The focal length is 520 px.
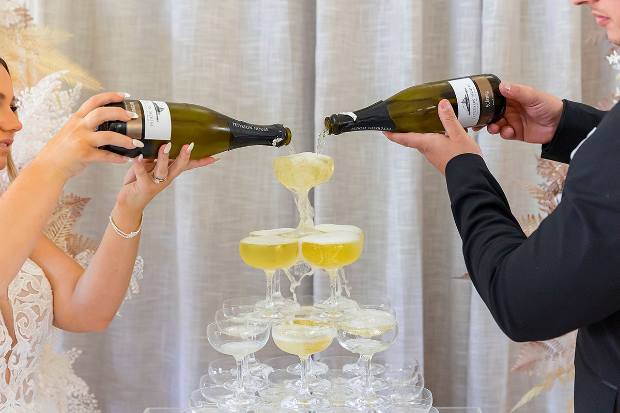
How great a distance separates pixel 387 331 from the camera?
875mm

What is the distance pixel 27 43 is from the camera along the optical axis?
4.66 feet

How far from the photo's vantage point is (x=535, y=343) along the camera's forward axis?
141 centimetres

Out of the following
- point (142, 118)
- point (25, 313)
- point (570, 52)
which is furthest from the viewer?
point (570, 52)

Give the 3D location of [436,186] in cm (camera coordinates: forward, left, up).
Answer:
(150, -37, 6)

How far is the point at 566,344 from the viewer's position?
1.40 m

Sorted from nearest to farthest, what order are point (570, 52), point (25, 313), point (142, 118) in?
point (142, 118)
point (25, 313)
point (570, 52)

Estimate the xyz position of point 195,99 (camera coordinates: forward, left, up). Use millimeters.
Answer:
(1432, 319, 296)

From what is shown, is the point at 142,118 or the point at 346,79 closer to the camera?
the point at 142,118

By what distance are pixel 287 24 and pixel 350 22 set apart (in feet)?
0.56

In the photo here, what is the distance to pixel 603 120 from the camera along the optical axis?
602 millimetres

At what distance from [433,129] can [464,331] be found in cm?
70

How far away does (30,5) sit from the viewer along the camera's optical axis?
4.76ft

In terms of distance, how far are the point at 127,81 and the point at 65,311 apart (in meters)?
0.68

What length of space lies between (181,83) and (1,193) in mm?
556

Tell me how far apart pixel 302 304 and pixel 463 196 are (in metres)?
0.43

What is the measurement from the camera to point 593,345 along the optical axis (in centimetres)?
70

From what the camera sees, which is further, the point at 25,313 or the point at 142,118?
the point at 25,313

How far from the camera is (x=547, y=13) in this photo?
1.39 m

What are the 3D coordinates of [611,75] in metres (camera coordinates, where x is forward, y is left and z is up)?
(1.44, -0.84, 0.36)

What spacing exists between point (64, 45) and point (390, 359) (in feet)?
3.95

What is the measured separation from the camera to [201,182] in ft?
4.75

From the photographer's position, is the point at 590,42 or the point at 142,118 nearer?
the point at 142,118
